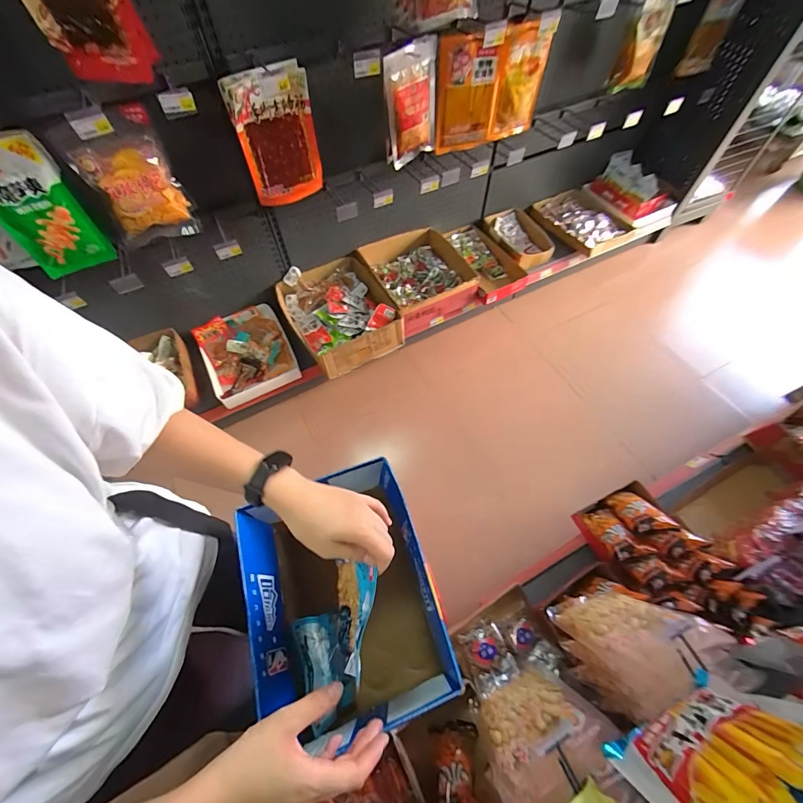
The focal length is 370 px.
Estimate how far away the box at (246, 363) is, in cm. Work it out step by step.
Endpoints: (218, 316), (251, 401)
Actual span: about 32.1 cm
Apparent span = sqrt((251 - 218)^2 + (401 - 316)^2) = 91 px
Distance = focal length * actual span / apparent span = 370 * 32.1 / 91 = 130.5 cm
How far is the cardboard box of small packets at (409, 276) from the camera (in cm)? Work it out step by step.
Endpoints: (399, 234), (449, 319)
Actual span: about 38.3 cm
Apparent span = sqrt((449 - 399)^2 + (319 - 234)^2) = 99 px
Distance = focal length * actual span / apparent span = 370 * 38.3 / 99 = 143.1 cm
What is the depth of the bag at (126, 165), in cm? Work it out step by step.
Endpoints: (120, 105), (185, 236)
Actual span: about 33.1 cm
Apparent span = sqrt((185 - 120)^2 + (236 - 105)^2) = 146 px
Distance = focal length * actual span / apparent span = 370 * 33.1 / 146 = 83.9 cm
